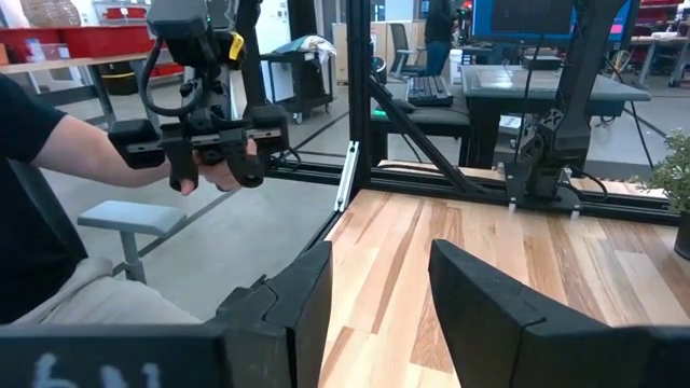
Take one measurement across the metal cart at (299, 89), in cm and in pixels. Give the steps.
Real size: about 64.7 cm
Opposite edges: (295, 52), (302, 114)
Apparent size = sqrt((302 - 295)^2 + (114 - 52)^2) = 62 px
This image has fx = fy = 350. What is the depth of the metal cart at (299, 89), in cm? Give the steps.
Depth = focal length * real size / apparent size = 350 * 64.7 / 62 = 365.2 cm
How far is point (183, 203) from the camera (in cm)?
256.6
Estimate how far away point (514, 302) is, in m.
0.066
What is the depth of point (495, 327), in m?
0.066
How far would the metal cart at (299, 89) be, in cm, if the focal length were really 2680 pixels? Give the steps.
Depth = focal length * real size / apparent size = 2680 * 64.7 / 62 = 2796.7 cm
